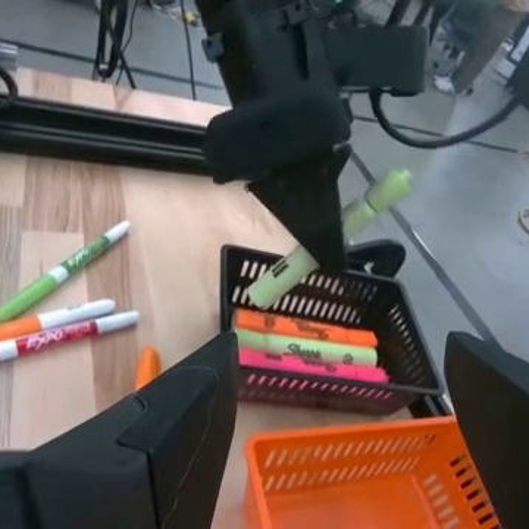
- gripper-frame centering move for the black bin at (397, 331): Right 0.07 meters / down 0.13 meters
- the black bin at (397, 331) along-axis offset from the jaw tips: 0.24 meters
